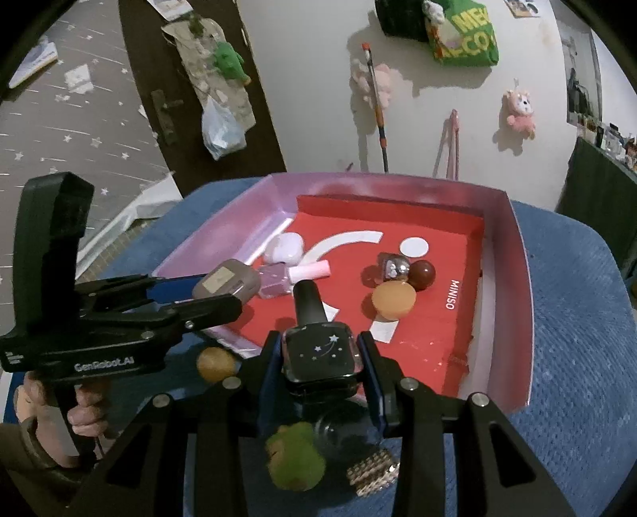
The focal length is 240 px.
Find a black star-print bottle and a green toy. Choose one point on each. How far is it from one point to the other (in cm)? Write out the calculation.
Black star-print bottle: at (321, 356), depth ≈ 9.5 cm
Green toy: at (295, 467), depth ≈ 9.6 cm
Gap across the image ≈ 6.7 cm
Depth gap = 9.6 − 9.5 = 0.1 cm
Distance = √(gap across the image² + depth gap²) = √(6.7² + 0.1²) = 6.7 cm
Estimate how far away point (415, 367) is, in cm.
15.3
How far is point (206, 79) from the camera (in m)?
0.70
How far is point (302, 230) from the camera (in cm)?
30.3
